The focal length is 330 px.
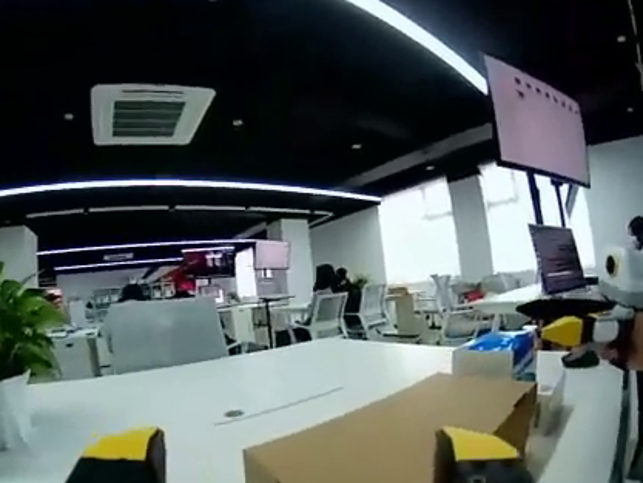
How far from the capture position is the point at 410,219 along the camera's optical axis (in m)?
5.56

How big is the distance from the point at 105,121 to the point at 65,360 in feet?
6.98

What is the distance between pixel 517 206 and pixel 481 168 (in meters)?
0.82

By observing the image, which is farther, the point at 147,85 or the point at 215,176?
the point at 215,176

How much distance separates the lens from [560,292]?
2.623 feet

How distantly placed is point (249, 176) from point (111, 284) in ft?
10.15

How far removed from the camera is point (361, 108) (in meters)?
3.23

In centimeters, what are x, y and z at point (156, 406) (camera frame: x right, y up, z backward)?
(-36.1, -35.2, -57.3)

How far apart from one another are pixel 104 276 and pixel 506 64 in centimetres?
599.4

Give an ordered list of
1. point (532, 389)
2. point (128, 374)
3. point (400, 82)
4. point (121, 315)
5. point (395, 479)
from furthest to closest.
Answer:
point (400, 82) > point (121, 315) > point (128, 374) > point (532, 389) > point (395, 479)

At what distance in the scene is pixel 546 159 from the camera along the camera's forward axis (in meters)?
0.86

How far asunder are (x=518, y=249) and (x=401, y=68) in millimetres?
3000

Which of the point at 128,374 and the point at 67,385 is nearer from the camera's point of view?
the point at 67,385

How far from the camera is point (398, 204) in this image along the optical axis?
18.904 feet

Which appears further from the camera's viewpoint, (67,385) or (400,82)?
(400,82)

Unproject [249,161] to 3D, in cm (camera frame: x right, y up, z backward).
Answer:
(-89.3, 103.5, -395.5)

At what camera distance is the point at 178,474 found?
1.014 feet

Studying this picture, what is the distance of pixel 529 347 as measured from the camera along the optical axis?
16.45 inches

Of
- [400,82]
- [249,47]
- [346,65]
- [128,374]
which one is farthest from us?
[400,82]

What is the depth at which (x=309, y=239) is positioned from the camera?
5.92 m

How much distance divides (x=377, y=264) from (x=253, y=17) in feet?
14.92

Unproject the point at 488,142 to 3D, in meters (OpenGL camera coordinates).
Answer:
(2.392, 1.492, -4.084)

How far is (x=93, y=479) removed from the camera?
0.06 metres
